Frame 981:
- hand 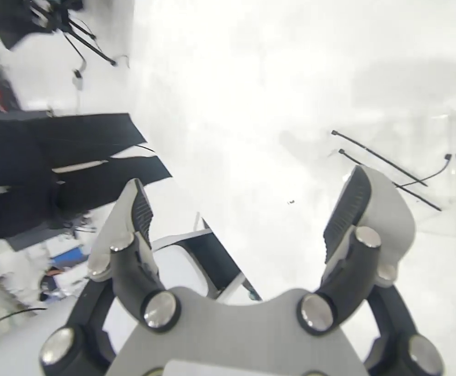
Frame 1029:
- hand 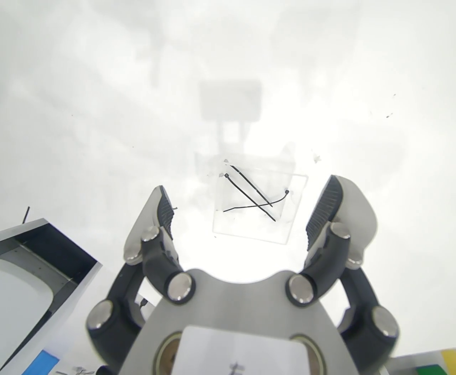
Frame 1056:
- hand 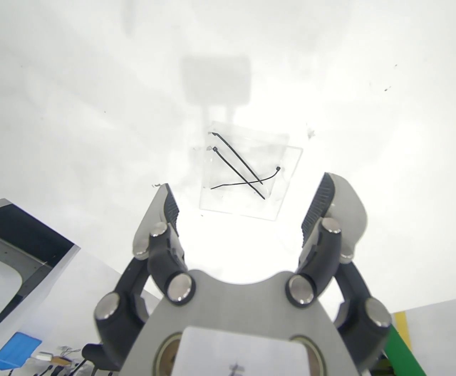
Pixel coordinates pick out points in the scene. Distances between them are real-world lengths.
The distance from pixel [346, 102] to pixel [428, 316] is 272 cm.
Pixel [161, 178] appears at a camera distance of 21 cm.
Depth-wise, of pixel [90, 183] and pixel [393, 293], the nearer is pixel [90, 183].
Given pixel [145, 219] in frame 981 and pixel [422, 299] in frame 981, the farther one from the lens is pixel [422, 299] in frame 981.
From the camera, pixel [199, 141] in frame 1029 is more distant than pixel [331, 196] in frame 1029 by 10 cm.
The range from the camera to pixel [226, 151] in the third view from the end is 33 cm.
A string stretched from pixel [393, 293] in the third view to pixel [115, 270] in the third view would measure 54 cm.
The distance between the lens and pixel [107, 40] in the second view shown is 16 cm.
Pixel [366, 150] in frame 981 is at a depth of 19 cm.
